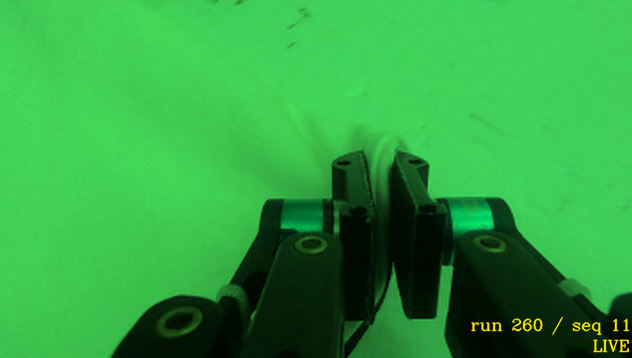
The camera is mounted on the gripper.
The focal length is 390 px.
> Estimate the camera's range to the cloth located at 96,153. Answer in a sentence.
The camera's distance to the cloth located at 96,153 comes out to 6.0 inches.
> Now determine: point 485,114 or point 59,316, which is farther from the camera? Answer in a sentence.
Of point 485,114 and point 59,316, the one with the larger depth is point 485,114.
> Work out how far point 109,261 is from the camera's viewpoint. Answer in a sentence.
From where the picture was taken, point 109,261 is about 5.2 inches away.
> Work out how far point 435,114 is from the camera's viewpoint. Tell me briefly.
Point 435,114 is at a depth of 5.9 inches.
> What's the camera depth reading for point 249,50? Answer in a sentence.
As far as I can tell, point 249,50 is 6.7 inches from the camera.
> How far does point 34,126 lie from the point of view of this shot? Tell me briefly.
Point 34,126 appears at a camera distance of 6.4 inches.
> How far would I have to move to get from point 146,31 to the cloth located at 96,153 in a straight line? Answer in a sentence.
The distance from point 146,31 to the cloth located at 96,153 is 2.5 inches.
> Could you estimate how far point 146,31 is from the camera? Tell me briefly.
The z-distance from the camera to point 146,31 is 7.1 inches.
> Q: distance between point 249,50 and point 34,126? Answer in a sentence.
In the real scene, point 249,50 and point 34,126 are separated by 3.6 inches, point to point.
